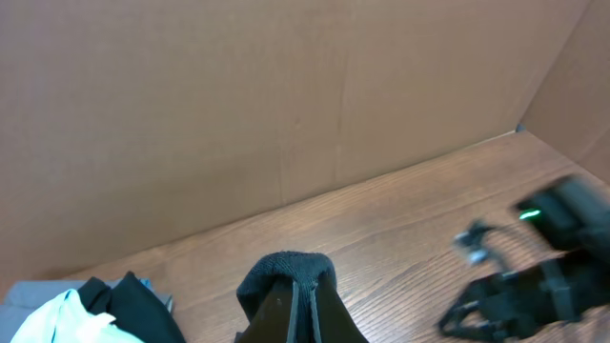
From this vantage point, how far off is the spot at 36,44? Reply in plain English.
Approximately 34.4 cm.

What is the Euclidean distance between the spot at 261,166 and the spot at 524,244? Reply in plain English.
Close to 61.3 cm.

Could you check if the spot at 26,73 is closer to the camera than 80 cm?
yes

